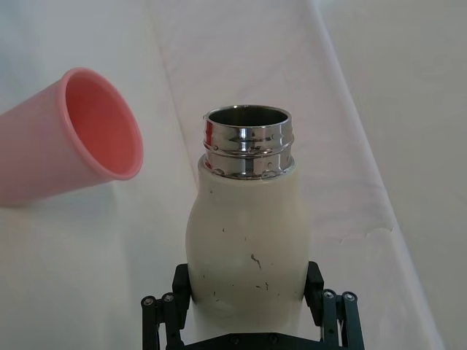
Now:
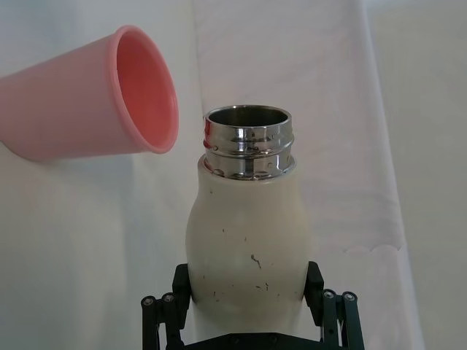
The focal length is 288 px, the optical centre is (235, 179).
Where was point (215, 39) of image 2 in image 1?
[182, 58]
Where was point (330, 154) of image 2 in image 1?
[309, 149]
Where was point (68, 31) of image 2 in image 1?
[29, 79]
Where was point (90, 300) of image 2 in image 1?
[88, 331]
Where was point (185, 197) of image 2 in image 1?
[174, 215]
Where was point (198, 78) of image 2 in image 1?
[171, 98]
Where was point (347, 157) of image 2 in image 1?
[326, 149]
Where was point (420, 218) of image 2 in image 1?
[409, 196]
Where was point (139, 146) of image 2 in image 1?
[103, 177]
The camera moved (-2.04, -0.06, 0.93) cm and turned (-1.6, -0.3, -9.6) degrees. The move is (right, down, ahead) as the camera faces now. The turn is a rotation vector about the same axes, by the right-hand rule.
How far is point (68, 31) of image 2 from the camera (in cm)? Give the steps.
In image 1: (29, 79)
Lens distortion: small
Without the rotation = (29, 79) rotated by (1.6, 0.3, 9.6) degrees = (49, 37)
Parallax in x = 49 − 68 = -19 px
Pixels from centre = 49 − 235 = -186 px
Depth = (focal length × move right − pixels from centre × move ahead) / parallax = (288 × (-2.04) − (-186) × 0.93) / (-19) = (-587.52 − (-172.98)) / (-19) = -414.54 / (-19) = 21.8 cm
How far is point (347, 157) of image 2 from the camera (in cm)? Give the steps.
In image 1: (326, 149)
Lens distortion: small
Without the rotation = (326, 149) rotated by (1.6, 0.3, 9.6) degrees = (332, 157)
Parallax in x = 332 − 347 = -15 px
Pixels from centre = 332 − 235 = 97 px
Depth = (focal length × move right − pixels from centre × move ahead) / parallax = (288 × (-2.04) − 97 × 0.93) / (-15) = (-587.52 − 90.21) / (-15) = -677.73 / (-15) = 45.2 cm
